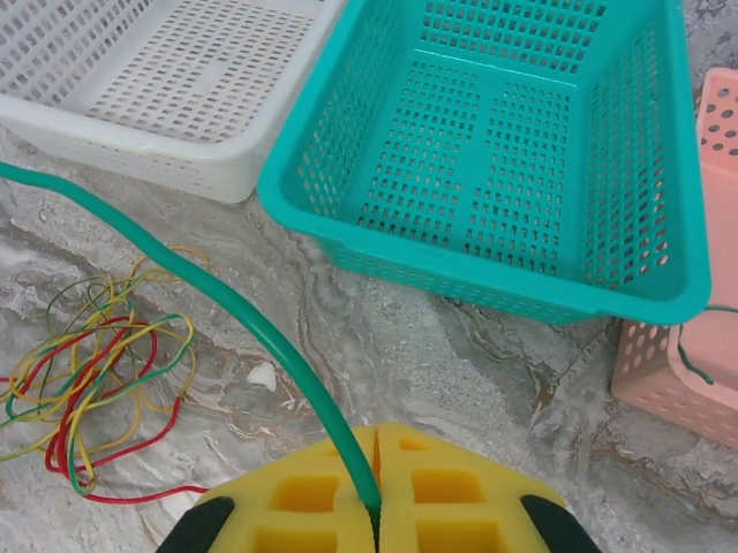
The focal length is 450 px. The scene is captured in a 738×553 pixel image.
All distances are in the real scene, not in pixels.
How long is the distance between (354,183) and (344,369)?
162 millimetres

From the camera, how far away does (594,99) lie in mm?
436

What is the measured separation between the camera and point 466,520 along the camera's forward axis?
0.193ft

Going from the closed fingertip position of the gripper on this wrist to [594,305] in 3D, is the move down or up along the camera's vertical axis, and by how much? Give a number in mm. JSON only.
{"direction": "up", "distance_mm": 20}

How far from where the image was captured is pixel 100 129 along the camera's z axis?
27.5cm

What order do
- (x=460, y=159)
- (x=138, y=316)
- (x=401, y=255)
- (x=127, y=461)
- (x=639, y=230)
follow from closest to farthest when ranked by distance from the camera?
(x=401, y=255)
(x=127, y=461)
(x=639, y=230)
(x=138, y=316)
(x=460, y=159)

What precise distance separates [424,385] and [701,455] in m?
0.19

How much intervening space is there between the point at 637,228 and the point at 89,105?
477 mm

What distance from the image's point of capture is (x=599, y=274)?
0.33m

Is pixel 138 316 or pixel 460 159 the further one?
pixel 460 159

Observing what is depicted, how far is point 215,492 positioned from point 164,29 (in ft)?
1.78

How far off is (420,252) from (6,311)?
30.6 centimetres

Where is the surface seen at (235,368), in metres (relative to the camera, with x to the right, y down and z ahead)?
(-0.095, 0.064, 0.316)

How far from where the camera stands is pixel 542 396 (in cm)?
31.8

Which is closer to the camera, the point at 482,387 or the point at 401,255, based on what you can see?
the point at 401,255

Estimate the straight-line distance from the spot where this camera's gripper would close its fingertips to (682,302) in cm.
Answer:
22.2

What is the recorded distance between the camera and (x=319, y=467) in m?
0.07

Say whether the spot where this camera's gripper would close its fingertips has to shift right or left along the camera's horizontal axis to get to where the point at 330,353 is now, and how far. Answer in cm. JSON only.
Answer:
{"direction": "left", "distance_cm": 3.0}

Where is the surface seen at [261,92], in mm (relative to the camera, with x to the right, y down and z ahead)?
(-107, -180, 437)

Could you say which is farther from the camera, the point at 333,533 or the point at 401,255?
the point at 401,255

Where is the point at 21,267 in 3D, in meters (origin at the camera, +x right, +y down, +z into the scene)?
(-0.268, -0.007, 0.342)

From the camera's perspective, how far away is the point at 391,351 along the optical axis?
32.7 centimetres

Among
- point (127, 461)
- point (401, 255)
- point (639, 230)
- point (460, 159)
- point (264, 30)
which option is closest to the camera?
point (401, 255)

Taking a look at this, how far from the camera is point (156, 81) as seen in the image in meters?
0.44

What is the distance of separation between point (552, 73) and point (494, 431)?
14.53 inches

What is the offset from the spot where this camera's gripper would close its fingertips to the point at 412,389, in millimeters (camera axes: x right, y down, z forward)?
(28, 44, 222)

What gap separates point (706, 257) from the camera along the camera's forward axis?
254 mm
